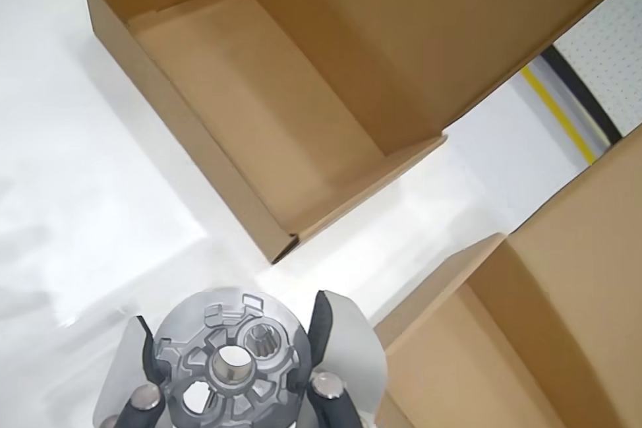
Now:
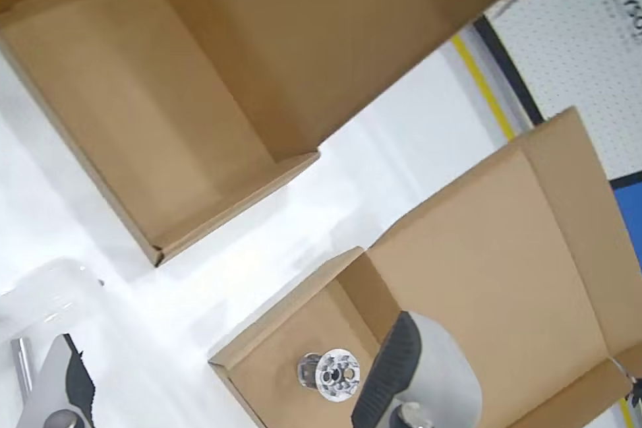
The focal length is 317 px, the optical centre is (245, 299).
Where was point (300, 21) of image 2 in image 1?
[426, 1]
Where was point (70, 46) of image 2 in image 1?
[182, 55]
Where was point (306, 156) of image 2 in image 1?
[429, 142]
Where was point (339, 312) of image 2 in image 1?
[469, 314]
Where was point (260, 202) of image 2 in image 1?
[372, 197]
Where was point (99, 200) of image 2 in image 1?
[215, 197]
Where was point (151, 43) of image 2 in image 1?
[256, 50]
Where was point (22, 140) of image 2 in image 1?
[141, 140]
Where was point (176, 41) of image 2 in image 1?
[278, 47]
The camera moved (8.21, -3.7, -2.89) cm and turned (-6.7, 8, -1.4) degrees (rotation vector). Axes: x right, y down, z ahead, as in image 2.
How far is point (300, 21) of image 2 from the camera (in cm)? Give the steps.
Same point in image 1: (426, 1)
Lens distortion: too large to triangulate
Depth by eye ≈ 26.7 cm
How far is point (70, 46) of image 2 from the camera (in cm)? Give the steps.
Same point in image 1: (182, 55)
Lens distortion: too large to triangulate
Depth by eye ≈ 31.8 cm
